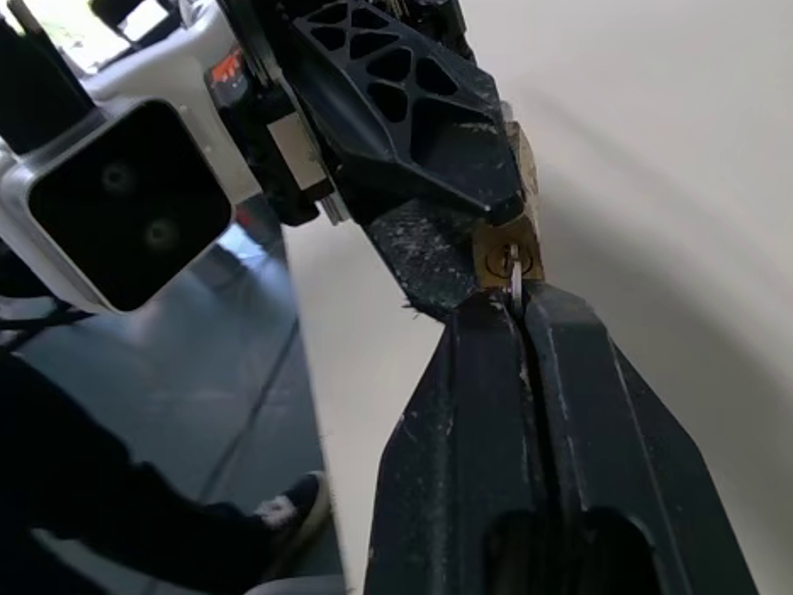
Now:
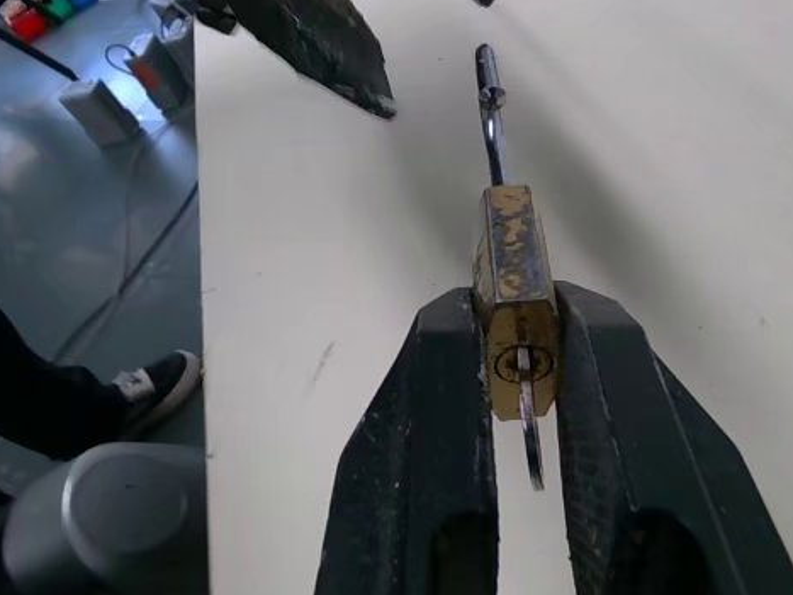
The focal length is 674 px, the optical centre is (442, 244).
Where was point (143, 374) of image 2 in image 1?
[282, 500]
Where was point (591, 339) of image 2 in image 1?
on the gripper
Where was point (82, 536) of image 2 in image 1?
out of view
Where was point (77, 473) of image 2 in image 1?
out of view
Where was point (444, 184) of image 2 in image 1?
hidden
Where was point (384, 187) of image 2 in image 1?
hidden
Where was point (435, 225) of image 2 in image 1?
hidden
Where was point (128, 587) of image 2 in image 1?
out of view
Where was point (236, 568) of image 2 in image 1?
out of view
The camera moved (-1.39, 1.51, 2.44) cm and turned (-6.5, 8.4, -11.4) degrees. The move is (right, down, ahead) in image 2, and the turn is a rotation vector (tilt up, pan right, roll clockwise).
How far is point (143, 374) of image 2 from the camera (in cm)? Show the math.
Match in image 1: (282, 500)
Lens distortion: small
With the camera's turn undone = (282, 500) rotated by (6.5, -8.4, 11.4) degrees = (139, 380)
Parallax in y = 380 - 374 = 6 px, too small to triangulate
Depth ≈ 107.9 cm
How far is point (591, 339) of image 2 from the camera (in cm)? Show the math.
Match in image 1: it moves with the camera, so can't triangulate
Depth ≈ 7.8 cm
